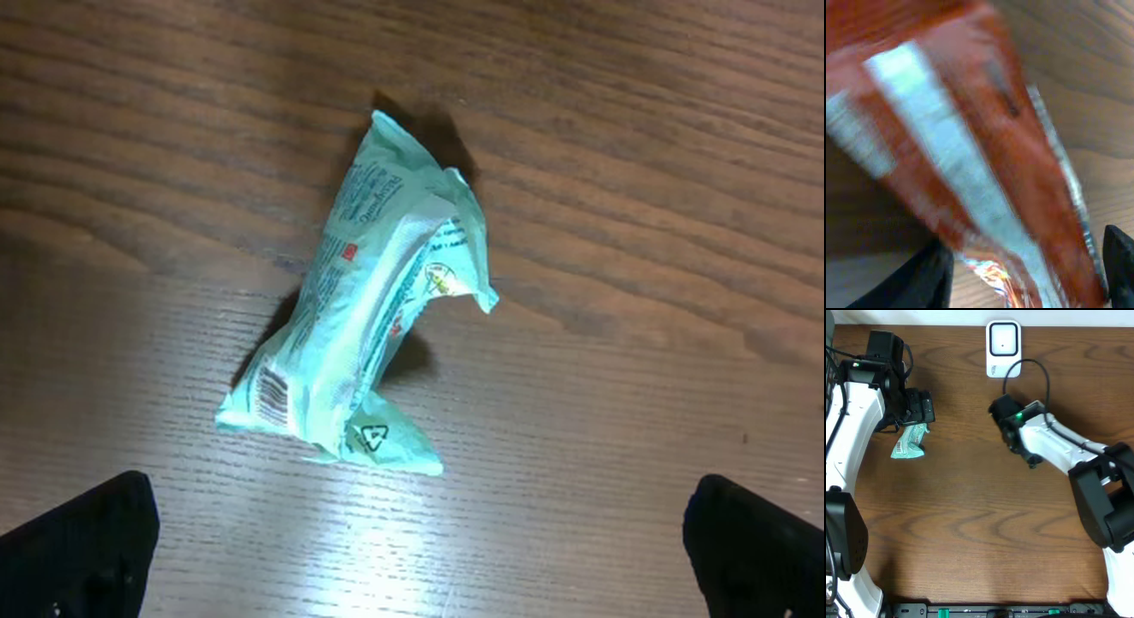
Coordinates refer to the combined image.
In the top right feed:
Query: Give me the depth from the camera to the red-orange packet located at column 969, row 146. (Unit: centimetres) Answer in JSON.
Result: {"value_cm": 8.2}
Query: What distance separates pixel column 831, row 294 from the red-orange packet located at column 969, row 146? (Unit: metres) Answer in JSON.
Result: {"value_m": 0.056}
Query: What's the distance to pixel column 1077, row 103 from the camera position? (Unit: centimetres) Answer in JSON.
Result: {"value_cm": 11.8}
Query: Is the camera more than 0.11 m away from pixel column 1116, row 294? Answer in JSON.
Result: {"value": false}
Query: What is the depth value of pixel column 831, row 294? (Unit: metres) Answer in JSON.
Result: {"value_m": 0.084}
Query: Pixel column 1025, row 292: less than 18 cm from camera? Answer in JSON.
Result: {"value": true}
